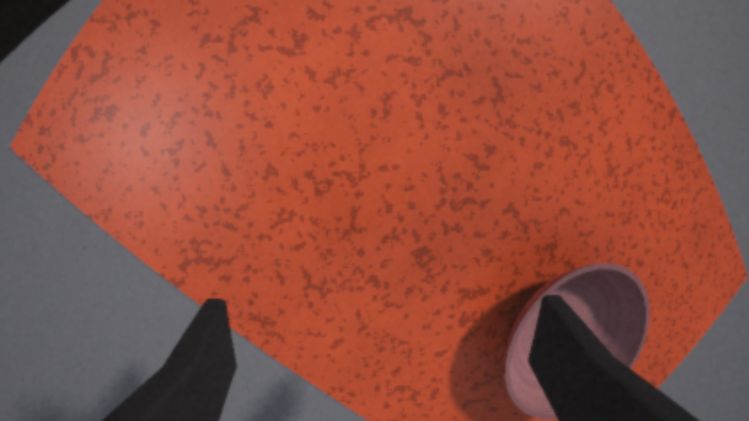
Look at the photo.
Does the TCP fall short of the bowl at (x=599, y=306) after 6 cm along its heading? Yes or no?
yes
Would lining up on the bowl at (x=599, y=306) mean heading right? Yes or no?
yes
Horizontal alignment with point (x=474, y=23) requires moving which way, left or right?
right
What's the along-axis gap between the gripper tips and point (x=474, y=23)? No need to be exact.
approximately 12 cm
